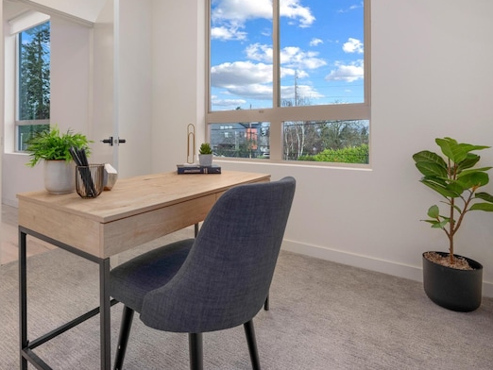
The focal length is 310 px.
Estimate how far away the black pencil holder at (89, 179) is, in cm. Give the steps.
Edges: (90, 164), (90, 198)
Real span ~ 12.0 cm
Apparent span = 198 - 164 = 34 px
Depth = focal length * real span / apparent span = 310 * 12.0 / 34 = 109.4 cm
